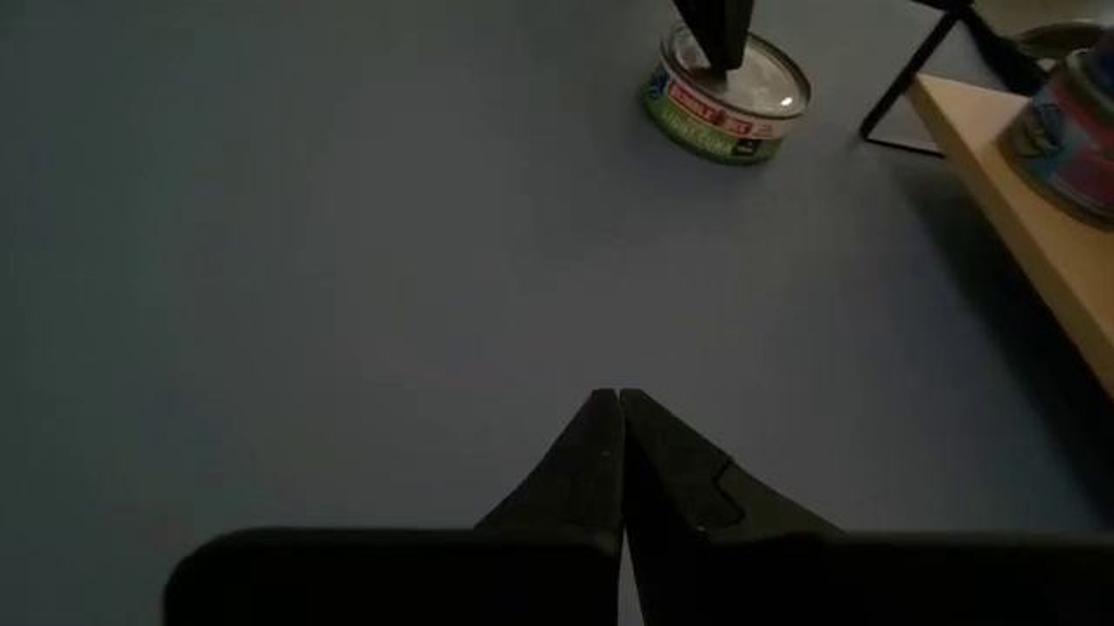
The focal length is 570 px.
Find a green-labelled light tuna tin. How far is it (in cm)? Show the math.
Pixel: (728, 113)
Edge pixels: (660, 57), (790, 129)
Size in the image = √((790 − 660)² + (129 − 57)²) = 149 px
Actual size ≈ 7.6 cm
Depth = focal length × actual size ÷ size in the image = 570 × 7.6 ÷ 149 = 29.1 cm
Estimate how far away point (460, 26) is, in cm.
31.5
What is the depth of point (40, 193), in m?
0.191
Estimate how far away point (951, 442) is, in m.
0.229
